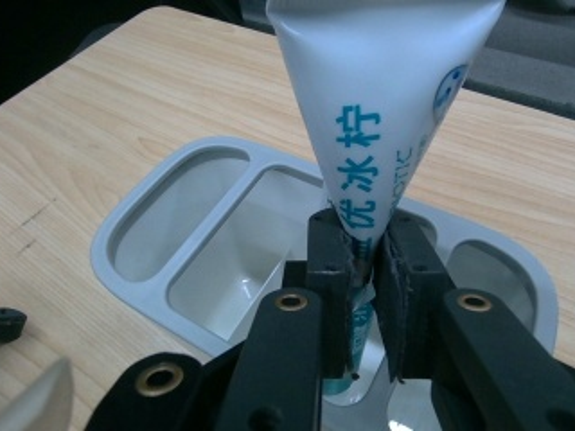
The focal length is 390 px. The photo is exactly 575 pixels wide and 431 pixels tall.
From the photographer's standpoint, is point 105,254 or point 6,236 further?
point 6,236

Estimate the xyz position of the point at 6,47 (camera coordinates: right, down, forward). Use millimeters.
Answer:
(-805, -485, 1201)

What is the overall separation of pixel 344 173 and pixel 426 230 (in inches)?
2.59

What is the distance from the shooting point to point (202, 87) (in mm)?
374

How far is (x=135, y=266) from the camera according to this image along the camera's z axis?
0.514ft

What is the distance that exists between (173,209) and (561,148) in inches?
11.21

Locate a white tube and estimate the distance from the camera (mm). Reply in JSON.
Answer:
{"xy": [376, 81], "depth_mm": 62}

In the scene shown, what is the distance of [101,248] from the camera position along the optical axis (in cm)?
14.3

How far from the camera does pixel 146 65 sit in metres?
0.406

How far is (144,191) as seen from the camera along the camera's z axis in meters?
0.157

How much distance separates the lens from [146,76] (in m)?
0.396

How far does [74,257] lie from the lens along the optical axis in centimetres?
28.2

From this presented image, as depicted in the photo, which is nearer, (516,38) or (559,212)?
(559,212)

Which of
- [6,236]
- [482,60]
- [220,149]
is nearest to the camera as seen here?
[220,149]

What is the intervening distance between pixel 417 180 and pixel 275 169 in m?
0.158

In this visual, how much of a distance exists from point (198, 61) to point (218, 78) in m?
0.037

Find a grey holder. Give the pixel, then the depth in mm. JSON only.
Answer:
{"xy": [124, 230], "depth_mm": 153}

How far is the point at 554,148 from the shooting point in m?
0.281

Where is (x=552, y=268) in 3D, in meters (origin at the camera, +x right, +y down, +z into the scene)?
(0.165, 0.033, 0.228)
